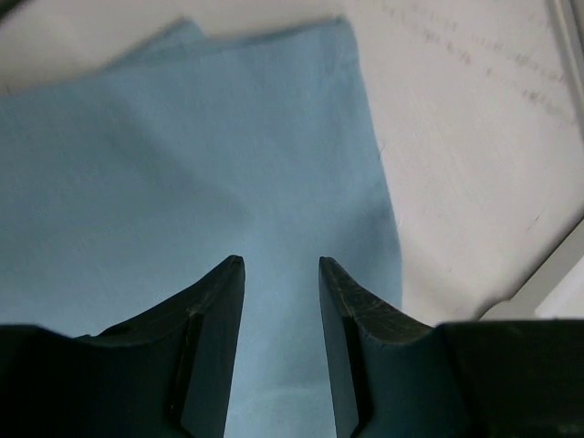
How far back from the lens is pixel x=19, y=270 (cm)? 16.3 centimetres
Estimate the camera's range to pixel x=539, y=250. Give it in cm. 29.0 centimetres
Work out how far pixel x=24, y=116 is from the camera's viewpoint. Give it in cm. 14.7 centimetres
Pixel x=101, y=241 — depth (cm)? 17.1 centimetres
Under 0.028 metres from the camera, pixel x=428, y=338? no
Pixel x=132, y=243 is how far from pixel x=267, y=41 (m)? 0.119 metres
